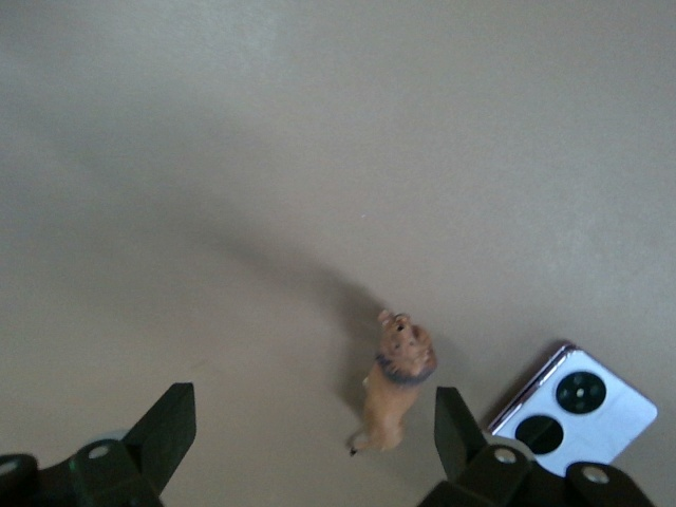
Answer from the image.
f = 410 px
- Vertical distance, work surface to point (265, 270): 0 millimeters
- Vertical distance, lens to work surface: 269 millimeters
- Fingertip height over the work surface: 120 millimeters
